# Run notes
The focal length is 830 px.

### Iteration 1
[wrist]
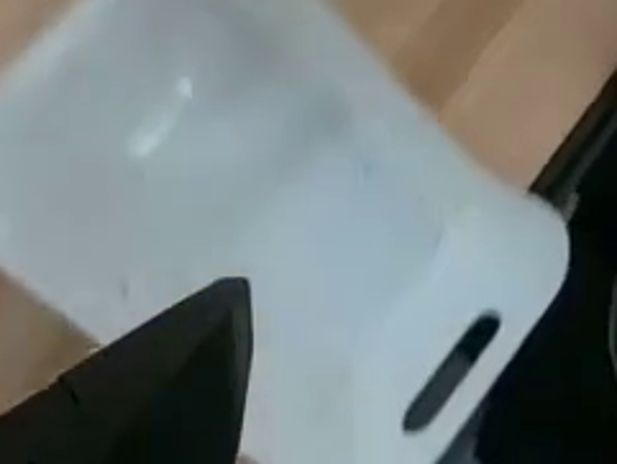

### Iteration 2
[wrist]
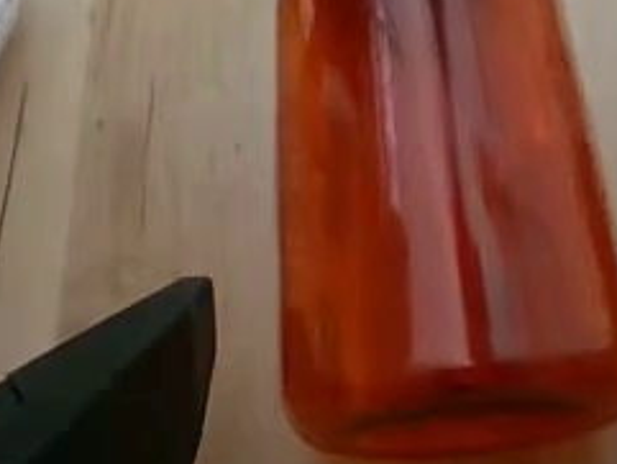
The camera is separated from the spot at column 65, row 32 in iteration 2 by 15 centimeters.
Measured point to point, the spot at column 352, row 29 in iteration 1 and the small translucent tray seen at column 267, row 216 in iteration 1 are 9 centimeters apart.
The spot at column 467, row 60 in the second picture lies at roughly 10 centimeters from the camera.
